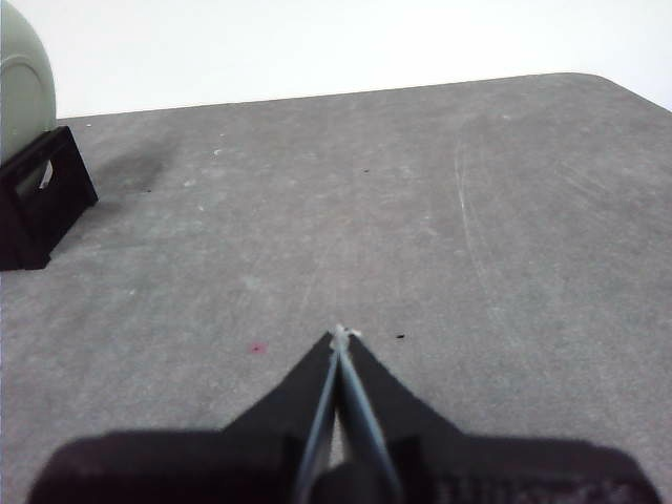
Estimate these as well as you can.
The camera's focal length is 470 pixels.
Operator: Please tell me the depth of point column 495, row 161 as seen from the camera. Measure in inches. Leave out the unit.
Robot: 19.3
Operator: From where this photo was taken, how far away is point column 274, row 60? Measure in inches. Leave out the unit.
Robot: 27.4
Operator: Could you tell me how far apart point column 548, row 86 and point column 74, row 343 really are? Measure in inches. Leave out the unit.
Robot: 26.5
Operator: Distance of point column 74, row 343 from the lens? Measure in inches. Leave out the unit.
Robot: 12.1
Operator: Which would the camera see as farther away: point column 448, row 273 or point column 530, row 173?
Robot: point column 530, row 173
